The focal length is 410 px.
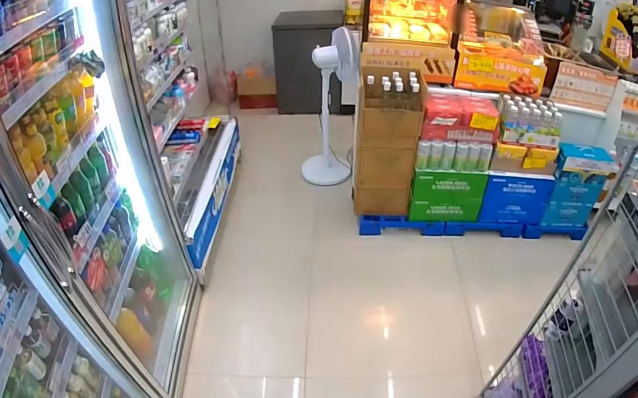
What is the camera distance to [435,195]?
2.20 meters

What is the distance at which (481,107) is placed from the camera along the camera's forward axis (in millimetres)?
1963

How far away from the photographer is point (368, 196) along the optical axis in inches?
87.86

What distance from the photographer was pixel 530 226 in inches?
93.03

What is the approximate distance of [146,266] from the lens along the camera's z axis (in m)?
1.66

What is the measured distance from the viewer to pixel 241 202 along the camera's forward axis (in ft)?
8.95

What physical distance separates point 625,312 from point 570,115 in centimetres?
175.1

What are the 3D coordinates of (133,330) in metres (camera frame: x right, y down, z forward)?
(-0.747, 0.484, 1.414)

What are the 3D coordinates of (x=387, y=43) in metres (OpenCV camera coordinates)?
(0.325, -0.798, 1.935)

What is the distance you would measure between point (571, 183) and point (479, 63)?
2.984 ft

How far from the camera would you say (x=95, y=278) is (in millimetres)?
1172

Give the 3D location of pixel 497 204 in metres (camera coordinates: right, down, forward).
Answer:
(1.045, 0.013, 2.232)

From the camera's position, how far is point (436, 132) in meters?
1.98

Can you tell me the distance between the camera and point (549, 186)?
216.7 centimetres
